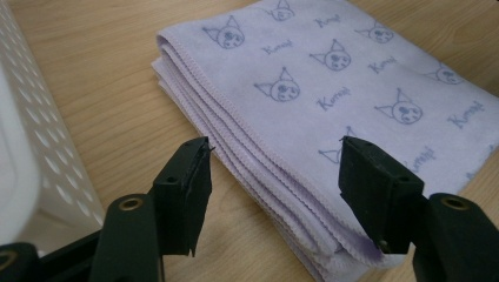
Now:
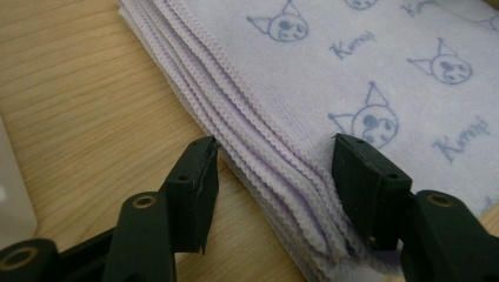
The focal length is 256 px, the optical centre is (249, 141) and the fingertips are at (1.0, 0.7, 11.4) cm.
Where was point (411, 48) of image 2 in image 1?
[377, 98]
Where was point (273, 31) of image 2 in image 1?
[274, 93]
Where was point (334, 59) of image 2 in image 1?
[320, 110]
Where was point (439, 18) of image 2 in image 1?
[397, 73]
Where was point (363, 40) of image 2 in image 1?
[340, 95]
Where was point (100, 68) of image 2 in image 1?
[146, 126]
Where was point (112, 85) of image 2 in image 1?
[157, 138]
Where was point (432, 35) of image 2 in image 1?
[392, 87]
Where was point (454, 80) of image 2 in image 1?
[409, 120]
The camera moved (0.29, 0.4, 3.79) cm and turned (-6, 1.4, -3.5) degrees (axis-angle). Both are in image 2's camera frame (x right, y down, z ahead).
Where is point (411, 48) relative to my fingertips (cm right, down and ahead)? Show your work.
Match in image 1: (377, 98)
Lens distortion: small
Corrected for the turn = (377, 98) rotated by (6, -1.4, 3.5) degrees = (375, 78)
Parallax in x = 375 - 411 = -36 px
Pixels from centre = 375 - 249 = 126 px
Depth = (focal length * move right - pixels from centre * move ahead) / parallax = (256 * 0.29 - 126 * 3.79) / (-36) = (74.24 - 477.54) / (-36) = -403.3 / (-36) = 11.2 cm
Right of the camera = (x - centre x) * depth / focal length = (411 - 249) * 11.2 / 256 = 7.1 cm
Down from the camera = (y - centre y) * depth / focal length = (48 - 141) * 11.2 / 256 = -4.1 cm
Offset = (right, down, depth) - fingertips = (7.1, -4.1, 11.2) - (1.0, 0.7, 11.4) = (6.1, -4.8, -0.2) cm
If I closed now, would that point be between the fingertips? no
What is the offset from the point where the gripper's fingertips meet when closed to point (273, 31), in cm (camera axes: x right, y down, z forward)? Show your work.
Match in image 1: (274, 93)
Lens distortion: small
Corrected for the turn = (274, 93) rotated by (6, -1.4, 3.5) degrees = (272, 66)
Parallax in y = 66 - 31 = 35 px
Pixels from centre = 66 - 141 = -75 px
Depth = (focal length * move down - pixels from centre * move ahead) / parallax = (256 * 0.4 - (-75) * 3.79) / 35 = (102.4 - (-284.25)) / 35 = 386.65 / 35 = 11.0 cm
Right of the camera = (x - centre x) * depth / focal length = (273 - 249) * 11.0 / 256 = 1.0 cm
Down from the camera = (y - centre y) * depth / focal length = (31 - 141) * 11.0 / 256 = -4.7 cm
Offset = (right, down, depth) - fingertips = (1.0, -4.7, 11.0) - (1.0, 0.7, 11.4) = (0.0, -5.4, -0.4) cm
If I closed now, would that point be between the fingertips? no
